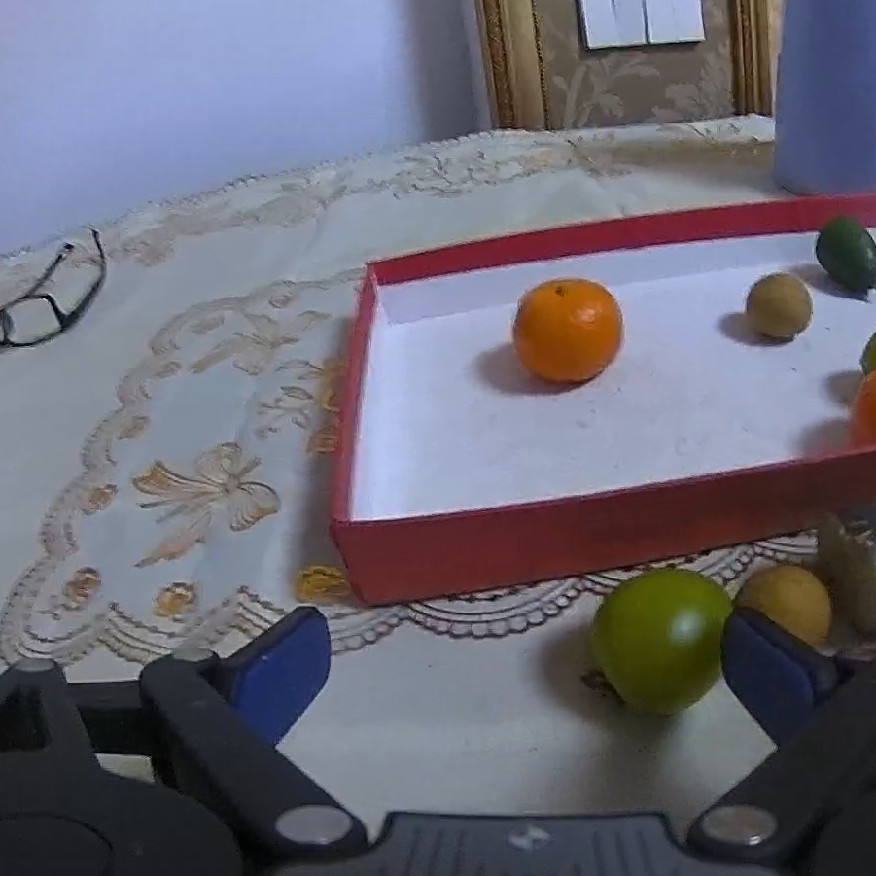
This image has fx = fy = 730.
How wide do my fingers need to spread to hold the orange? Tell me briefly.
Close to 4.4 cm.
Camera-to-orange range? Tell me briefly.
Looks like 27.3 cm.
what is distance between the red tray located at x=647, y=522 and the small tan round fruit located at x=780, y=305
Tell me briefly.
That's roughly 14.2 cm.
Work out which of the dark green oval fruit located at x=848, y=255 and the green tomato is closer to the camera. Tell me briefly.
The green tomato is nearer.
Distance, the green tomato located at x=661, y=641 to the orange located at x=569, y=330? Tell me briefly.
Looks like 14.4 cm.
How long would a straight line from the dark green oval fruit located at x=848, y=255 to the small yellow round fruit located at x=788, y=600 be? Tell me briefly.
Looks like 21.9 cm.
